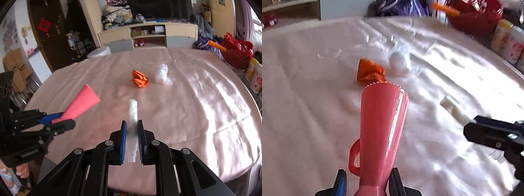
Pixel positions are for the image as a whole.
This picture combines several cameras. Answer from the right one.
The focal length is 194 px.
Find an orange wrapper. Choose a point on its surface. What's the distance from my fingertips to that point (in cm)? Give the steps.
Where the fingertips would meet: at (368, 176), depth ~ 13.1 cm
Orange wrapper: at (370, 71), depth ~ 27.5 cm
Ahead = object depth - fingertip depth = 27.5 - 13.1 = 14.4 cm
Right of the fingertips ~ 0.2 cm
Down from the fingertips ~ -11.5 cm
Distance = sqrt(ahead**2 + right**2 + down**2) = sqrt(14.4**2 + 0.2**2 + (-11.5)**2) = 18.4 cm
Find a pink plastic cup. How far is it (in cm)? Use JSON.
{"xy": [382, 141], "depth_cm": 11.0}
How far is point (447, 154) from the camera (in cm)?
21.2
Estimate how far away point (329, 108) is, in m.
0.248
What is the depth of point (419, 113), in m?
0.253
